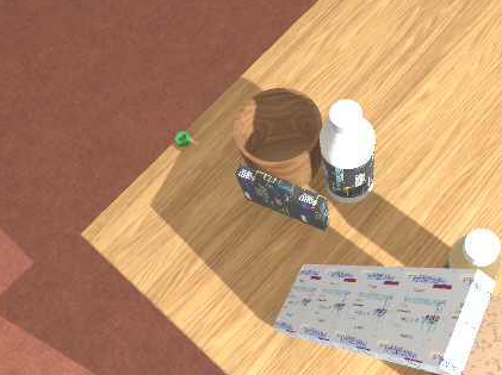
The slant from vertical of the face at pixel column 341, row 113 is 90 deg.
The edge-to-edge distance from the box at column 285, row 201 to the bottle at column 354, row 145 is 26 millimetres.
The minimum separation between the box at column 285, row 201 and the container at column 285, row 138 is 4 millimetres.
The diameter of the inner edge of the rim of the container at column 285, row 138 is 85 millimetres.
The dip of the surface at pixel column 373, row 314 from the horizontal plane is 50 deg.
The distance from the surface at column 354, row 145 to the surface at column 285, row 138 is 160 millimetres.
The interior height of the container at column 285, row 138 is 74 millimetres.
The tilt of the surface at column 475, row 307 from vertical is 50 deg.
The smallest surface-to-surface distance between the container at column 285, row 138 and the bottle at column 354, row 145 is 5 millimetres.
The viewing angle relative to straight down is 27 deg.
